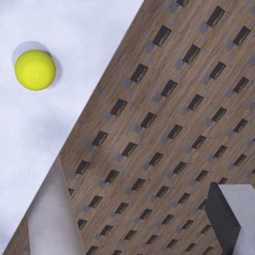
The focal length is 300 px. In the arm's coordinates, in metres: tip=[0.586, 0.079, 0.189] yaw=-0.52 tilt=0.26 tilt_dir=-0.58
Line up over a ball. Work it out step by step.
Ball: at (35, 70)
Where the gripper would land: (34, 61)
Gap right in the picture ≈ 0.000 m
Gap up in the picture ≈ -0.007 m
Picture right, in the arm's axes = (cos(yaw), sin(yaw)) = (cos(-0.52), sin(-0.52)) = (0.868, -0.497)
Picture up, in the arm's axes = (-sin(yaw), cos(yaw)) = (0.497, 0.868)
Move = gap right · picture right + gap up · picture up = 0.000 · (0.868, -0.497) + (-0.007) · (0.497, 0.868) = (-0.003, -0.006) m
Goal = tip + move = (0.586, 0.079) + (-0.003, -0.006) = (0.583, 0.073) m
Length of the move = √((-0.003)² + (-0.006)²) = 0.007 m
Lined up already (within 0.02 m)? 0.007 < 0.02, so yes
